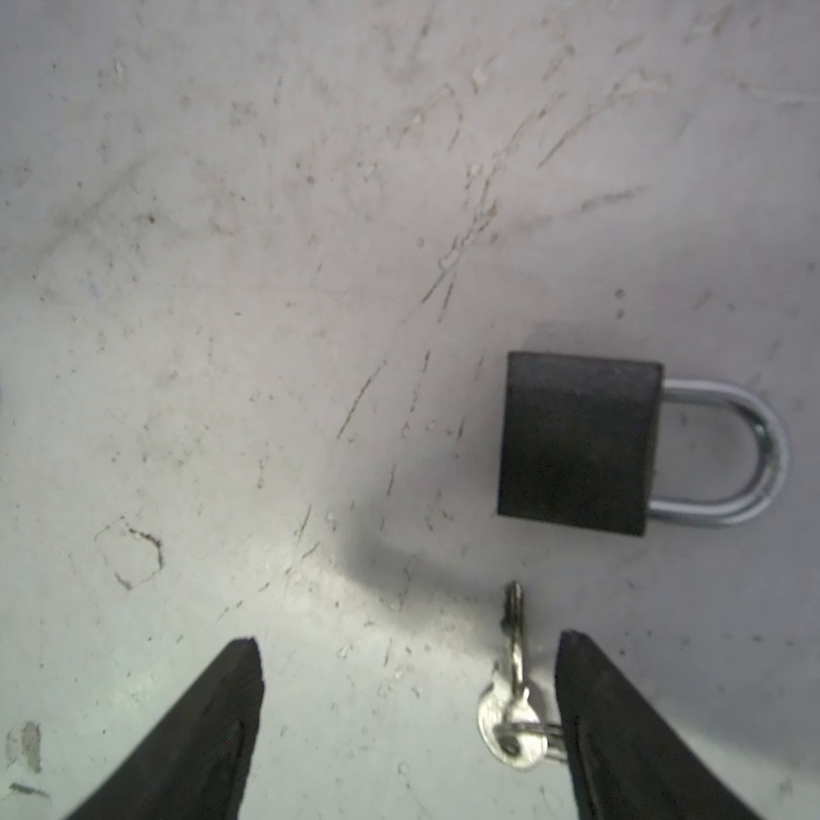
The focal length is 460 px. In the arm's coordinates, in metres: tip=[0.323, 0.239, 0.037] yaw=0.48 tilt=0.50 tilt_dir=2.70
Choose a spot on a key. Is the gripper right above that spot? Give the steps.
Key: pixel (515, 681)
Spot straight below the gripper: (422, 610)
Error right in the image ~ 0.022 m
Error up in the image ~ -0.014 m
Image right, in the arm's axes = (cos(yaw), sin(yaw)) = (cos(0.48), sin(0.48)) = (0.887, 0.462)
Image up, in the arm's axes = (-sin(yaw), cos(yaw)) = (-0.462, 0.887)
Move = error right * image right + error up * image up = 0.022 * (0.887, 0.462) + (-0.014) * (-0.462, 0.887) = (0.026, -0.002) m
New position = tip + move = (0.323, 0.239) + (0.026, -0.002) = (0.349, 0.237) m
Length of the move = sqrt(0.026**2 + (-0.002)**2) = 0.026 m
Lined up (within 0.02 m)? 0.026 >= 0.02, so no
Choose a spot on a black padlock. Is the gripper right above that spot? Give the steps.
Black padlock: pixel (580, 442)
Spot straight below the gripper: (422, 610)
Error right in the image ~ 0.034 m
Error up in the image ~ 0.042 m
Image right, in the arm's axes = (cos(yaw), sin(yaw)) = (cos(0.48), sin(0.48)) = (0.887, 0.462)
Image up, in the arm's axes = (-sin(yaw), cos(yaw)) = (-0.462, 0.887)
Move = error right * image right + error up * image up = 0.034 * (0.887, 0.462) + 0.042 * (-0.462, 0.887) = (0.011, 0.053) m
New position = tip + move = (0.323, 0.239) + (0.011, 0.053) = (0.334, 0.292) m
Length of the move = sqrt(0.011**2 + 0.053**2) = 0.054 m
Lined up (within 0.02 m)? 0.054 >= 0.02, so no
